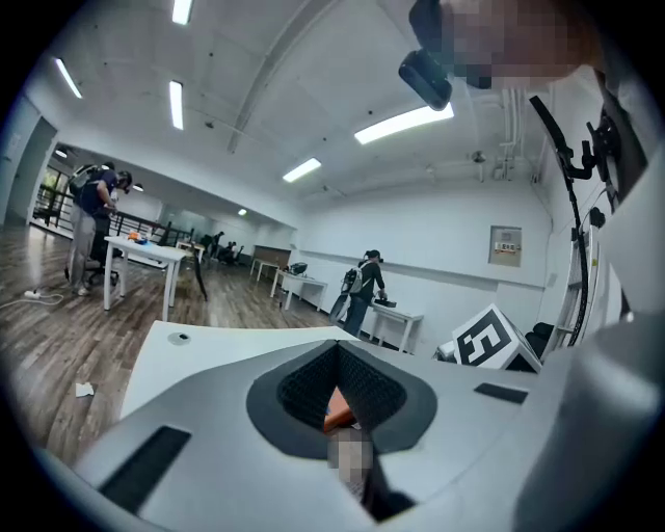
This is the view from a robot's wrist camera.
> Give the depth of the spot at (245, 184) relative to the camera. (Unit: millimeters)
roughly 3561 millimeters
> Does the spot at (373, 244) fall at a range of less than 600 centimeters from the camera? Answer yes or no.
yes
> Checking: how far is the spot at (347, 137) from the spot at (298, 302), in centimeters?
roughly 379.6 centimeters
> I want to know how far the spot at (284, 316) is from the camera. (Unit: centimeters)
roughly 273.4 centimeters
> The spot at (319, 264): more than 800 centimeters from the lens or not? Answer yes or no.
no
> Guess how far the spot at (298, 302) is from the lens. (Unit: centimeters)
roughly 397.0 centimeters
